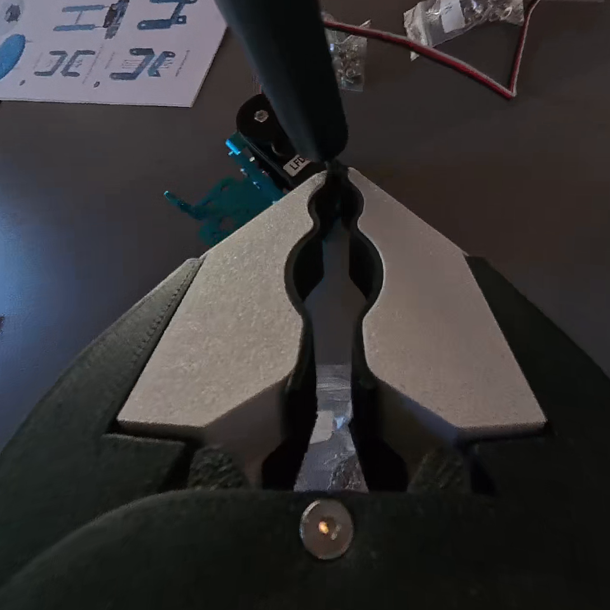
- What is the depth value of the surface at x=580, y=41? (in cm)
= 17.3
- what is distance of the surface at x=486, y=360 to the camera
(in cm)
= 7.5
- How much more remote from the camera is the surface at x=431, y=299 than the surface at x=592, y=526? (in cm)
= 2.8
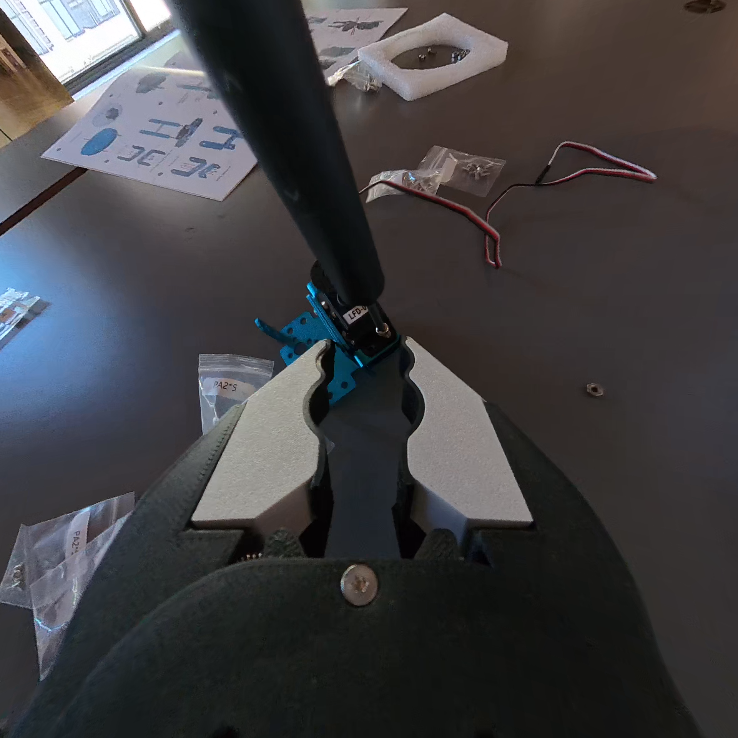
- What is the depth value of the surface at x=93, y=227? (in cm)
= 28.3
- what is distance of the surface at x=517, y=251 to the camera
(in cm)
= 20.7
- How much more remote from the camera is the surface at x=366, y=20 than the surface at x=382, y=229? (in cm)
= 19.0
